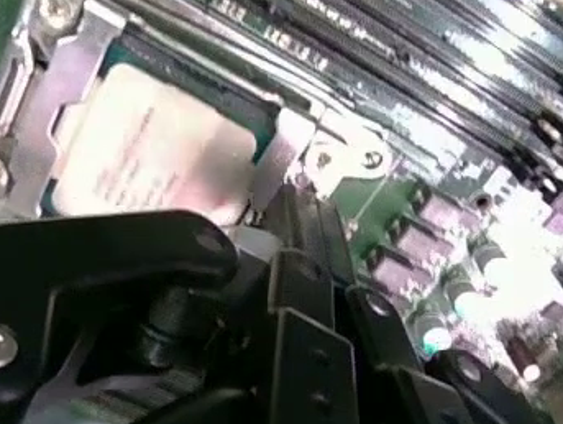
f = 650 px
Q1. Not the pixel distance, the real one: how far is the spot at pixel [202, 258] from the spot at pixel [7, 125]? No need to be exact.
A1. approximately 3 inches

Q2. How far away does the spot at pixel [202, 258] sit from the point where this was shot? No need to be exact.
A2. approximately 4 inches

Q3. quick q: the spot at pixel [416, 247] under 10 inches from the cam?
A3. yes

